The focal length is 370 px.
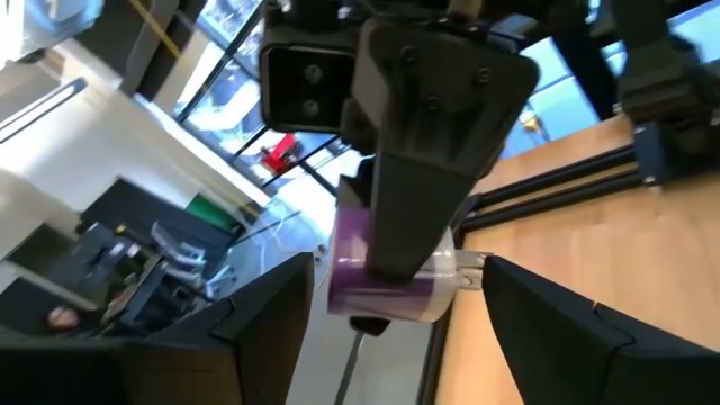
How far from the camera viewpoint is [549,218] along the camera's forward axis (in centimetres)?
59.4

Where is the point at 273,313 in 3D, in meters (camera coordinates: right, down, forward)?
(-0.018, 0.022, 0.074)

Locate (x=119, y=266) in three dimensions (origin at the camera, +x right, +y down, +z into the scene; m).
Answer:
(-1.891, 0.463, 2.801)

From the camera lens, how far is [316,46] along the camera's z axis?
0.515ft

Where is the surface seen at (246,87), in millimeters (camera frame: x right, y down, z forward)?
(-1277, -1309, 3981)

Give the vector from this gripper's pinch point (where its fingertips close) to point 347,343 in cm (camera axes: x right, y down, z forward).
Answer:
(-10.6, 79.2, 203.7)

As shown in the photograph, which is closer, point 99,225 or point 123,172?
point 99,225

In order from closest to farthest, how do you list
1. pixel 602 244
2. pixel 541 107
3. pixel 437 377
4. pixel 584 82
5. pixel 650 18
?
pixel 650 18, pixel 602 244, pixel 437 377, pixel 584 82, pixel 541 107

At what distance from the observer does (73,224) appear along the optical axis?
389.8 cm

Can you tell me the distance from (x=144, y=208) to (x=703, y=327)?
4.75m

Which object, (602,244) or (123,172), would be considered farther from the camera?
(123,172)

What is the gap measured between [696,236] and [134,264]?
3331 mm

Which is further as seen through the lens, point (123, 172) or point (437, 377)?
point (123, 172)

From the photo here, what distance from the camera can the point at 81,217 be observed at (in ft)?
12.37

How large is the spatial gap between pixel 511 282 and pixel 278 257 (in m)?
3.74

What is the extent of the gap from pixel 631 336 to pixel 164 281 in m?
3.60

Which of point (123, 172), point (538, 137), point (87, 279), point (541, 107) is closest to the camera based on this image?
point (538, 137)

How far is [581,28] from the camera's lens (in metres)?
0.75

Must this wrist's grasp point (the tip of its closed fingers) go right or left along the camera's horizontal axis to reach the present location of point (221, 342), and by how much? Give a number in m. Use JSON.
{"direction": "left", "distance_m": 0.033}

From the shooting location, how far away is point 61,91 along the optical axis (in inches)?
132.74

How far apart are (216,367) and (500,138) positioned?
0.09 m

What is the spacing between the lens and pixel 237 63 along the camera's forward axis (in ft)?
12.31

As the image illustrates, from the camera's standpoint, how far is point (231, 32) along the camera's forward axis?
11.572 feet

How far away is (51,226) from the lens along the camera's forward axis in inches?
149.74

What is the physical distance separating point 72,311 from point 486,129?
3596mm

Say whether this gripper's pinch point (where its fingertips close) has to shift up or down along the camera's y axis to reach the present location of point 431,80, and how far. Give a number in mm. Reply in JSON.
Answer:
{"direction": "up", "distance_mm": 58}

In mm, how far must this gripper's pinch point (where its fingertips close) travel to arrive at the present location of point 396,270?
17
